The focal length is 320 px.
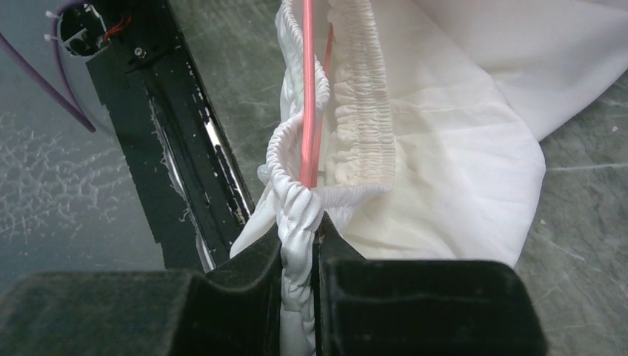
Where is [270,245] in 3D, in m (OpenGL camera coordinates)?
(-0.015, -0.021, -0.097)

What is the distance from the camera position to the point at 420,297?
0.104 feet

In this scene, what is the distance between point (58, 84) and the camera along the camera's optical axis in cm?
41.1

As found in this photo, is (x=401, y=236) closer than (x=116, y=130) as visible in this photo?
Yes

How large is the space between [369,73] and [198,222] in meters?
0.25

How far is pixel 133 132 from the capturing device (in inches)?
15.09

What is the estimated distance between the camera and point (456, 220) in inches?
9.75

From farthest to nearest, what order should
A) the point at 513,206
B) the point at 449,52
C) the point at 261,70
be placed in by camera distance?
the point at 261,70, the point at 449,52, the point at 513,206

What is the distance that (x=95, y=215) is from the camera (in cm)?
38.3

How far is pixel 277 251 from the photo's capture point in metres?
0.09

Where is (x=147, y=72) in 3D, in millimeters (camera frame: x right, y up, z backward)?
(-210, 127, -390)

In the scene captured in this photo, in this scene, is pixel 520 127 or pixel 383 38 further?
pixel 383 38

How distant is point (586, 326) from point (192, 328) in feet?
1.23

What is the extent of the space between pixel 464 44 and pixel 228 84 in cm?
25.1

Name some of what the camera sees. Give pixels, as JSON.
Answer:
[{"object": "pink hanger", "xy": [306, 89]}]

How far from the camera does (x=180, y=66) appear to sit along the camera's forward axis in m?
0.39

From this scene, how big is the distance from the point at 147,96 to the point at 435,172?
1.113ft

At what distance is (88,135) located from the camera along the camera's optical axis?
15.61 inches
